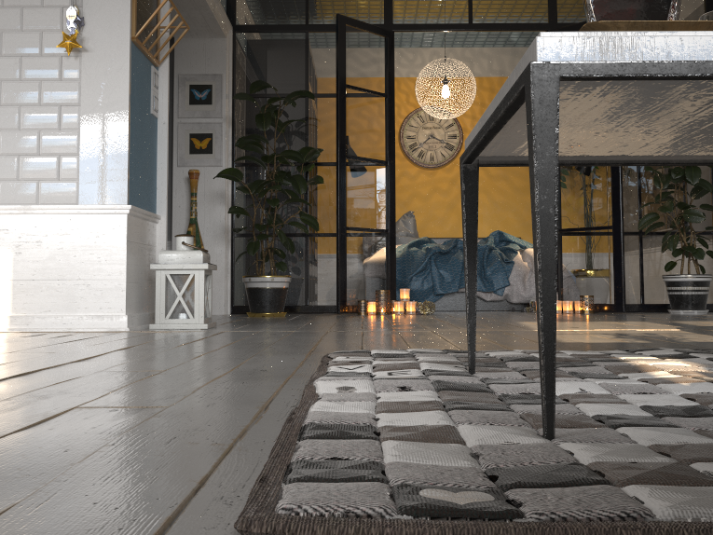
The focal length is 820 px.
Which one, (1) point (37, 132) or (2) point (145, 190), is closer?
(1) point (37, 132)

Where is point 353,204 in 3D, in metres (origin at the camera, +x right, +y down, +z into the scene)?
(-0.02, -0.49, 6.36)

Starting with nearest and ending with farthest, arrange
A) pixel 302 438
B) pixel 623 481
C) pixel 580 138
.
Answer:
pixel 623 481, pixel 302 438, pixel 580 138

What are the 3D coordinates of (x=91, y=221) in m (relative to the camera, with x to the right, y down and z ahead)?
(-1.26, -0.22, 3.91)

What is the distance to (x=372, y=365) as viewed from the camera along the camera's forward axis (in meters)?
1.81

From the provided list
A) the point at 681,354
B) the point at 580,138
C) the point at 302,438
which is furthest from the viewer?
the point at 681,354

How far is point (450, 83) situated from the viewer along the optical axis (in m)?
8.52

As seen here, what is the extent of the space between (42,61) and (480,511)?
150 inches

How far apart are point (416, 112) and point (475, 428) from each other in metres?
8.56

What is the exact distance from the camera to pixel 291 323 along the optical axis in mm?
4588

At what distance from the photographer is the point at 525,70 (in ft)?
3.34

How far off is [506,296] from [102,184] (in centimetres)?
409

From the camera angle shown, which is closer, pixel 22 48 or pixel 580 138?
pixel 580 138

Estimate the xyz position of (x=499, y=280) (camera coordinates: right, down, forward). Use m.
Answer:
(1.21, 0.10, 7.01)

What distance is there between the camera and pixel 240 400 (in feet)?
4.71

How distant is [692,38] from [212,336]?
2.71 meters

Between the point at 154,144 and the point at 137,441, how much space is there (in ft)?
11.7

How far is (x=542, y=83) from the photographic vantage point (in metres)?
0.99

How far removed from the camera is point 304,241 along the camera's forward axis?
670 cm

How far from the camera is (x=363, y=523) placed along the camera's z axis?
25.2 inches

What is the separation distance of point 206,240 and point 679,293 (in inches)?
144

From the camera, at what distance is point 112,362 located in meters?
2.27

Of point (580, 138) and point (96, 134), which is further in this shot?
point (96, 134)
